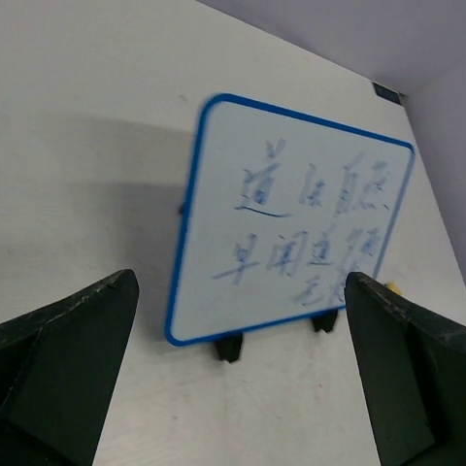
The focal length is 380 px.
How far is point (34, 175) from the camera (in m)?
0.326
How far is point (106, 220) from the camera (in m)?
0.352
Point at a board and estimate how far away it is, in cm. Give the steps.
Pixel: (295, 193)
Endpoints: (275, 323), (310, 115)
Span in the image = √((310 − 275)² + (323 − 115)²) = 211 px
Real span ≈ 21.3 cm
Depth = focal length × real span ÷ span in the image = 380 × 21.3 ÷ 211 = 38.4 cm
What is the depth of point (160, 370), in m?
0.339
